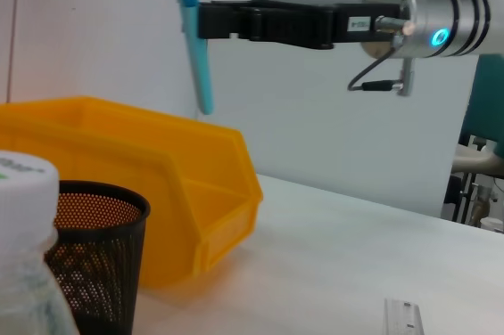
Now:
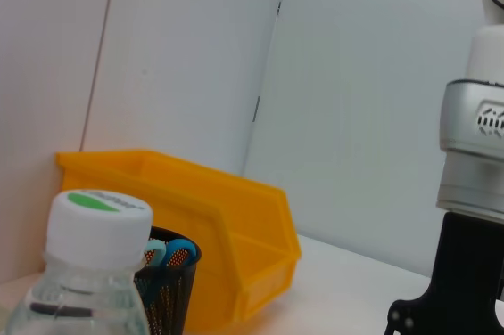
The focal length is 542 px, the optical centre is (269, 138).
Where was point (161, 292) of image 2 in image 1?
[107, 255]
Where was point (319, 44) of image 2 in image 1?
out of view
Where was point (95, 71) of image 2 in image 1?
[13, 11]
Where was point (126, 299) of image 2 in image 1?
[35, 286]
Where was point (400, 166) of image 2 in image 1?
[360, 97]
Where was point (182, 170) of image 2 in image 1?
[128, 117]
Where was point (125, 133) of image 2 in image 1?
[59, 80]
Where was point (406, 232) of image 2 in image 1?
[368, 164]
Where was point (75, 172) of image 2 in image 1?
[3, 127]
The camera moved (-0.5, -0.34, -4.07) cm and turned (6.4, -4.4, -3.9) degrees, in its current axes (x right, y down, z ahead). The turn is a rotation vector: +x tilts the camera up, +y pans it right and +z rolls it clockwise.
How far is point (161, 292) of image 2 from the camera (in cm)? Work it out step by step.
In image 1: (107, 255)
Lens distortion: small
Without the rotation = (107, 255) rotated by (-6.4, 4.4, 3.9) degrees = (138, 307)
Disparity in x = 138 - 161 = -23 px
Pixels from centre = 138 - 269 = -131 px
Depth = (focal length * move right - pixels from centre * move ahead) / disparity = (542 * (-0.5) - (-131) * (-4.07)) / (-23) = (-271 - 533.17) / (-23) = -804.17 / (-23) = 35.0 cm
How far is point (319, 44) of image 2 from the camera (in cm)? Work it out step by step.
In image 1: out of view, so can't triangulate
Depth ≈ 88.0 cm
